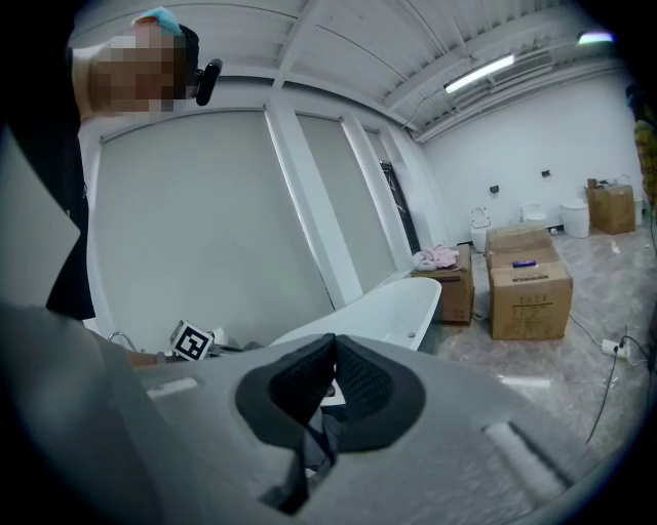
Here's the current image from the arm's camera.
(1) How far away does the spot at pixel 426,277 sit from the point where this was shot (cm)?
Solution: 122.0
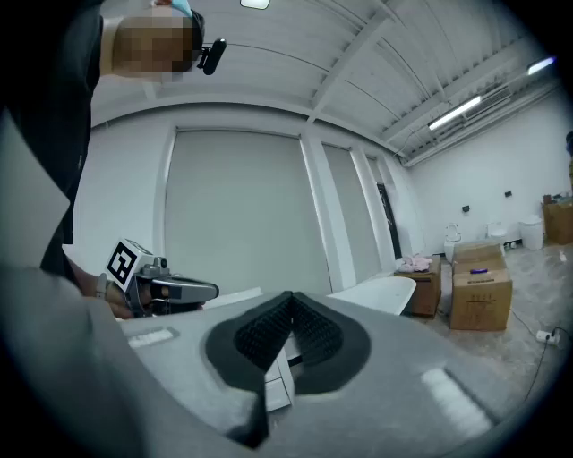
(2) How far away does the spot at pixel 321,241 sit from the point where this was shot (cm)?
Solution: 154.4
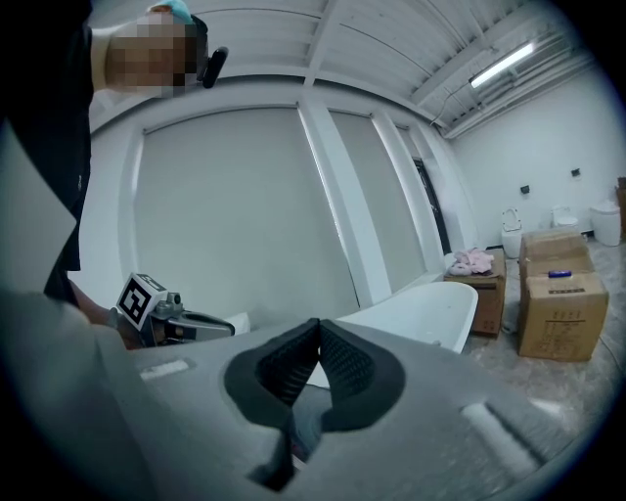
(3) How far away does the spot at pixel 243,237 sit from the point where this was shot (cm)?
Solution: 97.5
